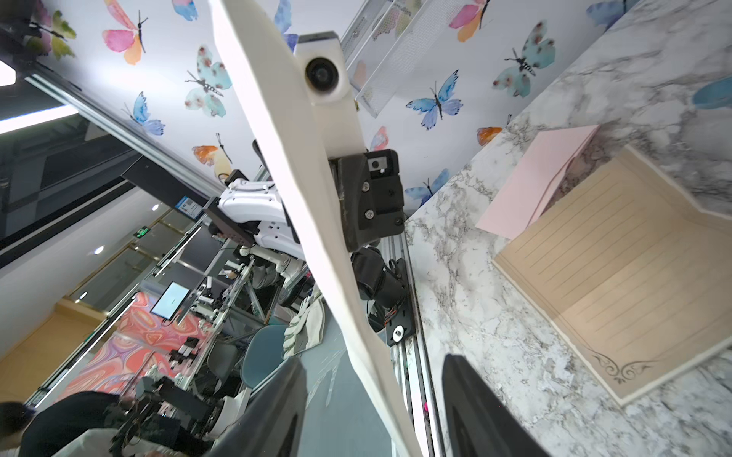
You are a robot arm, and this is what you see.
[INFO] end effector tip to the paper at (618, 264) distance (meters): 0.347
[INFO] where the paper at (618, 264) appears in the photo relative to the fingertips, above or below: above
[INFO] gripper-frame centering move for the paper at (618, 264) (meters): right by 0.285 and down by 0.078
